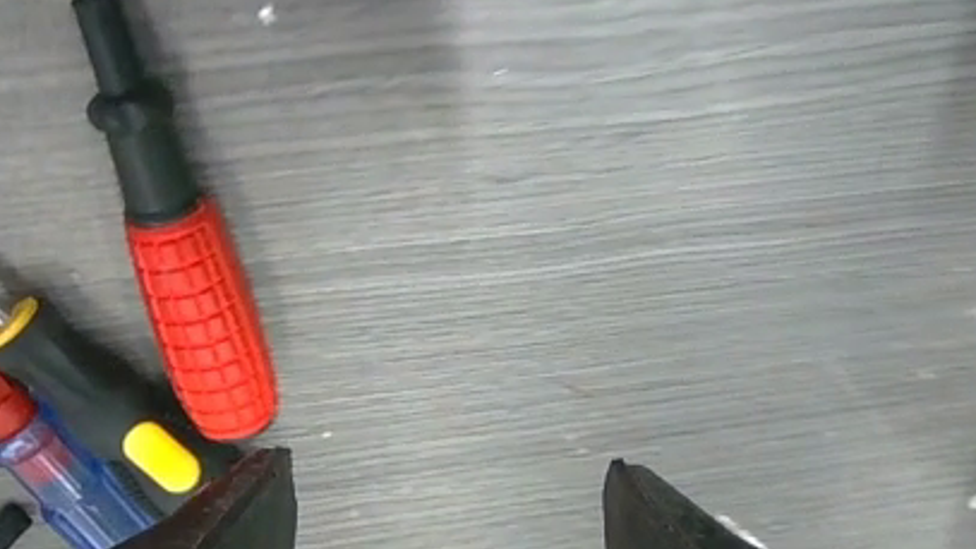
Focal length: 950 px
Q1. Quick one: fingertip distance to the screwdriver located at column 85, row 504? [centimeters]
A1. The screwdriver located at column 85, row 504 is 11.4 centimeters away.

